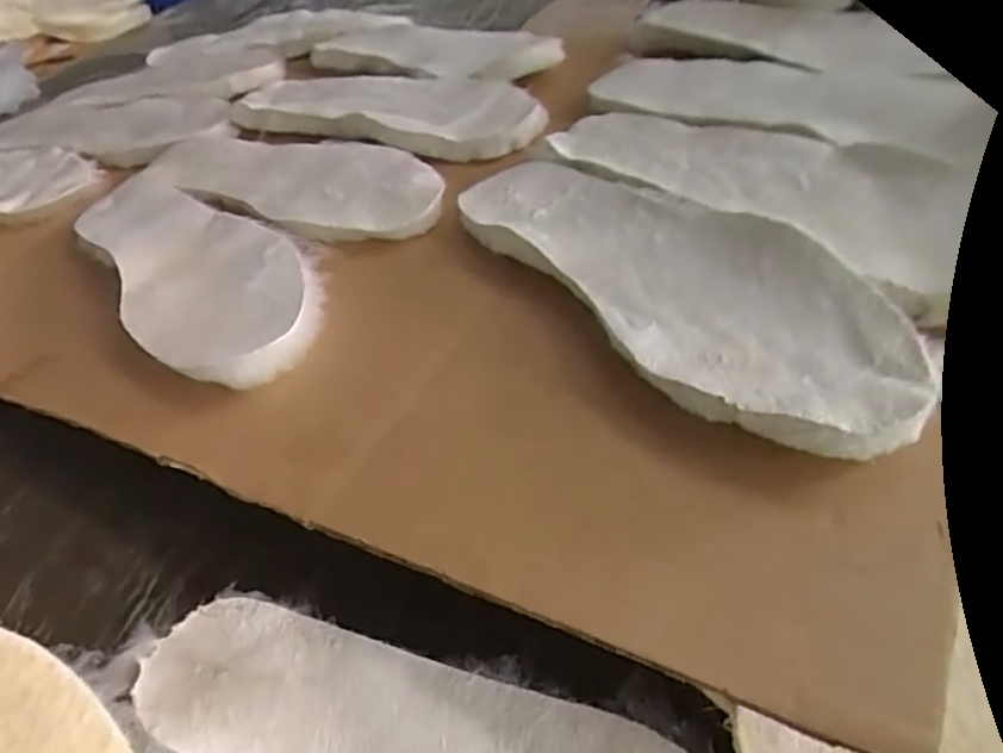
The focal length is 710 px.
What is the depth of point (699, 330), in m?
0.312
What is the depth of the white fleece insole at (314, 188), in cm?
48.8
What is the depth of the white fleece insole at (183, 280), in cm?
42.2
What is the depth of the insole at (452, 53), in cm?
63.1
